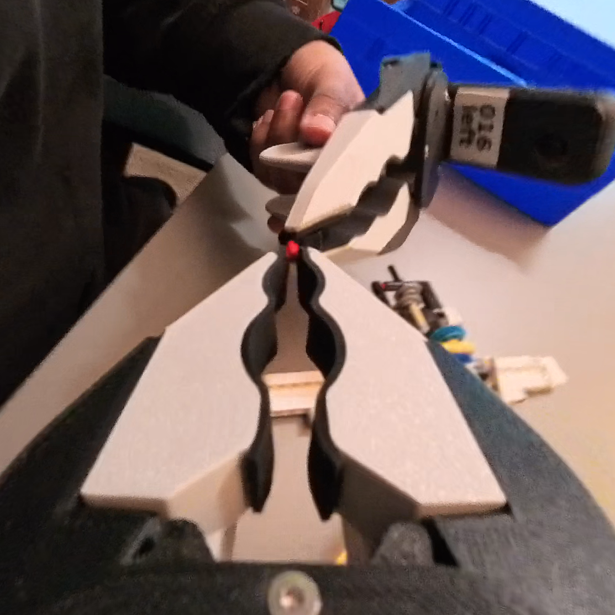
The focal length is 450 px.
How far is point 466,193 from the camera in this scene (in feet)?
1.43

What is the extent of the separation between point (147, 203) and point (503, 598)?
1.316 feet

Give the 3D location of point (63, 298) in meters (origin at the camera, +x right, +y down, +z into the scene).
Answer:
(-0.145, -0.006, 0.258)

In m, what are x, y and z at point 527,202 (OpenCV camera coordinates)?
(0.208, -0.102, 0.427)

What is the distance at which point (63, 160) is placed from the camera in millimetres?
252

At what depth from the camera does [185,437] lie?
73 millimetres

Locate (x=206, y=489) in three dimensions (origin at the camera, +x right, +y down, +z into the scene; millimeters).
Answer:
(-15, 27, 67)

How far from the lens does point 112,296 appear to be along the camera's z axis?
0.898ft

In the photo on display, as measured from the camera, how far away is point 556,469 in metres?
0.07

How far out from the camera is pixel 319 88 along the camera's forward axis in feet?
0.72

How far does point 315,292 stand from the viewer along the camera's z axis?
11.6 centimetres

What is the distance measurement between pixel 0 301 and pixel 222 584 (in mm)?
229

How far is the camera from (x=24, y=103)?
21.3cm

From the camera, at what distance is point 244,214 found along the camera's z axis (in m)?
0.34
